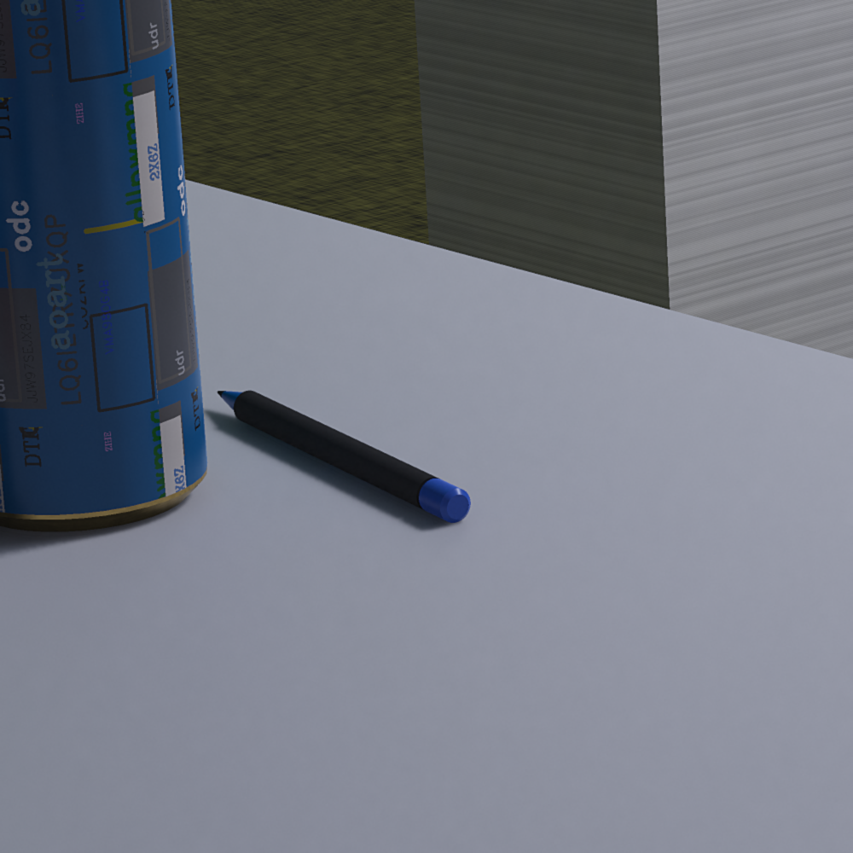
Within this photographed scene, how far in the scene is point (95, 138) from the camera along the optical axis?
0.78 m

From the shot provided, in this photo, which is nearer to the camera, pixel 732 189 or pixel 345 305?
pixel 345 305

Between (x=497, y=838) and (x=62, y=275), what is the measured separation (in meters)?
0.19

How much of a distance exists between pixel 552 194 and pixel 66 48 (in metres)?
0.98

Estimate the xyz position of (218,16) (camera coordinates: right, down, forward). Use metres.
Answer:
(-0.259, -0.511, 4.937)

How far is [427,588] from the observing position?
756 millimetres

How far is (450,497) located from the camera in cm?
79.0

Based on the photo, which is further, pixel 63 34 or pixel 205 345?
pixel 205 345

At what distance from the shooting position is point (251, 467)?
0.84 meters

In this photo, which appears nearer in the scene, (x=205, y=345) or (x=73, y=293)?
(x=73, y=293)

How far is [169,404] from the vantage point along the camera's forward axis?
31.53 inches

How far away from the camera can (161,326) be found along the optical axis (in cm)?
79.6

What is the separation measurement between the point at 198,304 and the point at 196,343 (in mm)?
152

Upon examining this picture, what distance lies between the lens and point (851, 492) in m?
0.80

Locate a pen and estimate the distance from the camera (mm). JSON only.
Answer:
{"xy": [350, 455], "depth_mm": 822}

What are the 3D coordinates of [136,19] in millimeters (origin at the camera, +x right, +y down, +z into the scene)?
(-57, -80, 777)

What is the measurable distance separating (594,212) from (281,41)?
3075 mm

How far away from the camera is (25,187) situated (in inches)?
30.58
